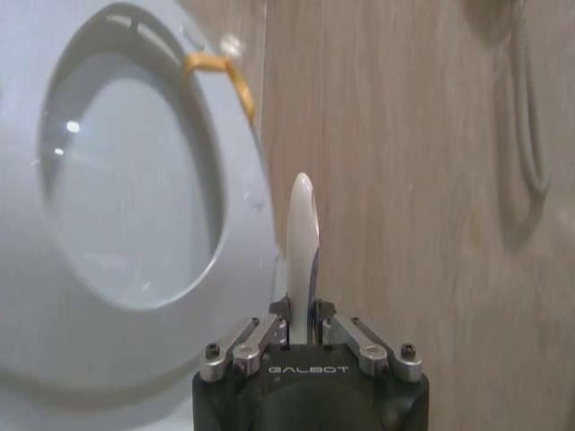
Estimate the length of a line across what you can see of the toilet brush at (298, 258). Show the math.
Actual size ~ 2.3 cm
Endpoints: (287, 258), (318, 258)
Size in pixels = 318 - 287 = 31 px
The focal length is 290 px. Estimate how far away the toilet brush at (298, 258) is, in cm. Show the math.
Distance from the camera = focal length * actual size / size in pixels = 290 * 2.3 / 31 = 21.5 cm
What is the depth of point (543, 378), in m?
0.43
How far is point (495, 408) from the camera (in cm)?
46.2
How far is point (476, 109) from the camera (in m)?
0.54
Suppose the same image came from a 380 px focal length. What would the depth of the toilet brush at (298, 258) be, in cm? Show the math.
Distance from the camera = focal length * actual size / size in pixels = 380 * 2.3 / 31 = 28.2 cm
